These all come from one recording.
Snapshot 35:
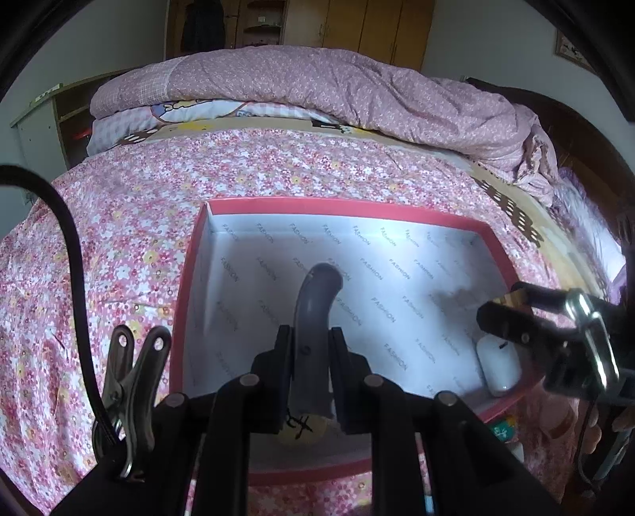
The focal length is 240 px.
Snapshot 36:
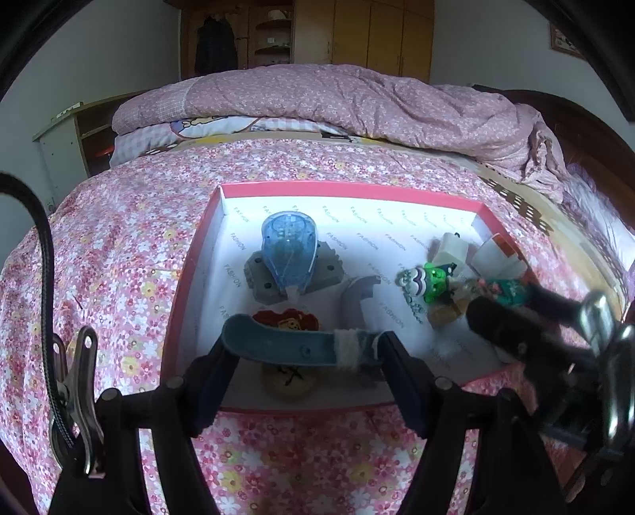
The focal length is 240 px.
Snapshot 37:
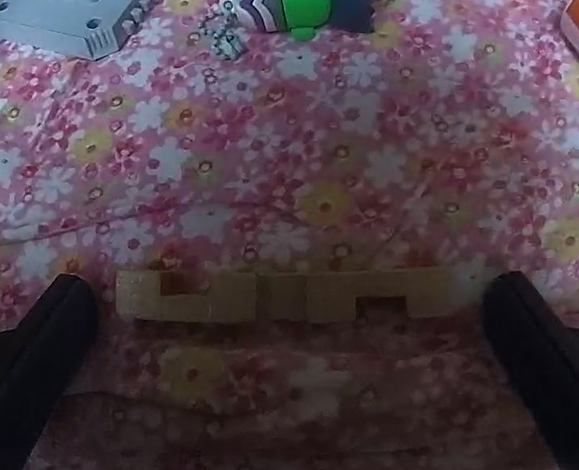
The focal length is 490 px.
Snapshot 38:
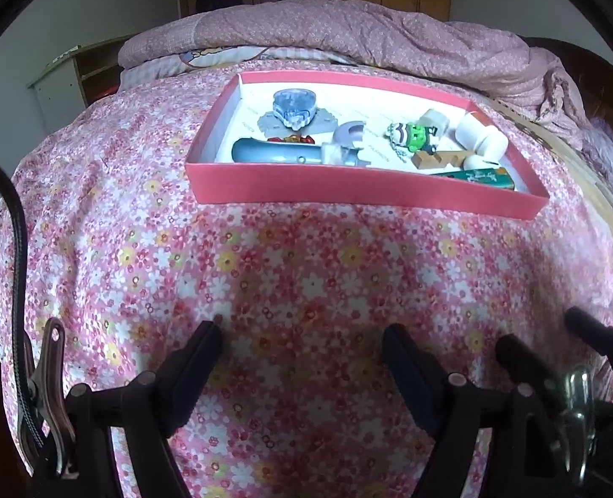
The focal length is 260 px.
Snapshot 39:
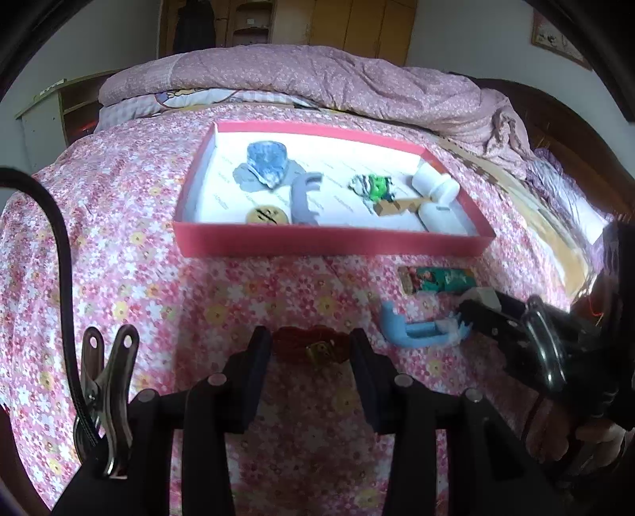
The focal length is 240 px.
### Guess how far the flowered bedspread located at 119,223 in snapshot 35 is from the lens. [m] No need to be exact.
0.18 meters.

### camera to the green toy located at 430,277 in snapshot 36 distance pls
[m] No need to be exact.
0.16 meters.

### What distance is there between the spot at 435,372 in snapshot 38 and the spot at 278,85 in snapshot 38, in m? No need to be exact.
0.28 meters.

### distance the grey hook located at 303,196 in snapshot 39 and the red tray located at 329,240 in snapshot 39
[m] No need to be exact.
0.06 meters.

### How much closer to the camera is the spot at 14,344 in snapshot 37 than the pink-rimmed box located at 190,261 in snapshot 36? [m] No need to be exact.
0.06 meters.

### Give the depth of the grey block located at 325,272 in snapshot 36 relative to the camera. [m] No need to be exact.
0.17 meters.

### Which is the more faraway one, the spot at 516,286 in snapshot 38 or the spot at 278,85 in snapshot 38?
The spot at 278,85 in snapshot 38.

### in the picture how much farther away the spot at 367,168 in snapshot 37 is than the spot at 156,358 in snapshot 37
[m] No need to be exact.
0.03 meters.

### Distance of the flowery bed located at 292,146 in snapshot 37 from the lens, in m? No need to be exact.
0.13 meters.

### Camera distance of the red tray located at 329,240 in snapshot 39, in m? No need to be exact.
0.16 meters.

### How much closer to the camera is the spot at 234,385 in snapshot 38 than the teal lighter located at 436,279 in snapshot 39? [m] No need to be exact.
0.07 meters.

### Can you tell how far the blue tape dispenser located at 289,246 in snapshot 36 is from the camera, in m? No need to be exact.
0.16 meters.

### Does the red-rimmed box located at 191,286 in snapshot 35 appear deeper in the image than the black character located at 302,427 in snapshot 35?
Yes.

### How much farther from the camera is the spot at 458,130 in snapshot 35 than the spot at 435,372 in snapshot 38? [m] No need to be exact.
0.39 meters.

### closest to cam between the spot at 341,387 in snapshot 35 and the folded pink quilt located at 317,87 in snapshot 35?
The spot at 341,387 in snapshot 35.

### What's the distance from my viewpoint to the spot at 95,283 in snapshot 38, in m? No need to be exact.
0.12 meters.

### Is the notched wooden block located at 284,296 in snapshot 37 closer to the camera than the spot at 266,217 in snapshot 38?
Yes.

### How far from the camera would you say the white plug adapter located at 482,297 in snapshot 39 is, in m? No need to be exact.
0.15 meters.

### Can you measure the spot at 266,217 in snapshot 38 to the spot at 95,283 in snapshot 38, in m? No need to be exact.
0.12 meters.

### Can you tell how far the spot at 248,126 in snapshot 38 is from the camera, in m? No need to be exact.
0.21 meters.

